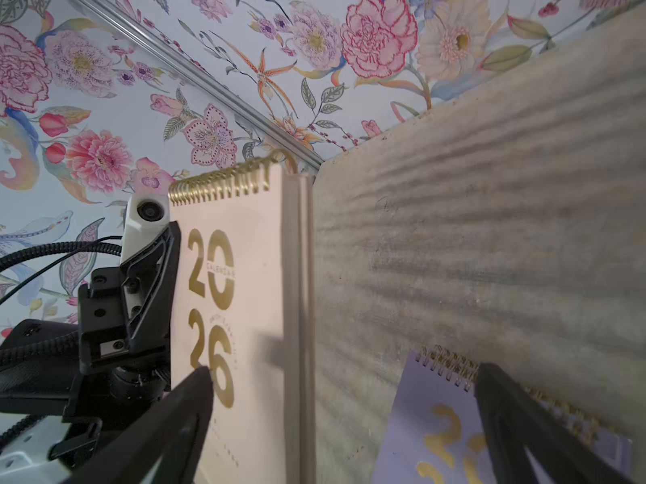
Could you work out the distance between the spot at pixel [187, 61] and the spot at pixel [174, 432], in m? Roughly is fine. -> approx. 0.86 metres
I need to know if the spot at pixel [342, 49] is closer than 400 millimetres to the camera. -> no
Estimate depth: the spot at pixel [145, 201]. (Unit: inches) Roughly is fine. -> approx. 10 inches
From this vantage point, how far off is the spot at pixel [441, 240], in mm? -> approx. 364 millimetres
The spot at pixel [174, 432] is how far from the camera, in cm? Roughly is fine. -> approx. 8 centimetres
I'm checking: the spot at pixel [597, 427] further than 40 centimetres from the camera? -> no
